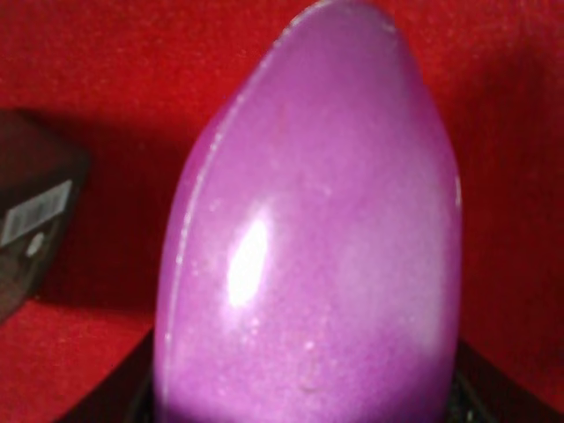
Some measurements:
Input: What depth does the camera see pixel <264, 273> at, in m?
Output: 0.069 meters.
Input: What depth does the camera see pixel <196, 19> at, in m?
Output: 0.158 meters.
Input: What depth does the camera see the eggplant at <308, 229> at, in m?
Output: 0.069 meters.
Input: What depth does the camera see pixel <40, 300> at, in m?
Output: 0.191 meters.
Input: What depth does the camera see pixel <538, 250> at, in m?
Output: 0.168 meters.
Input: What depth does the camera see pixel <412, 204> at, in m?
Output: 0.071 meters.
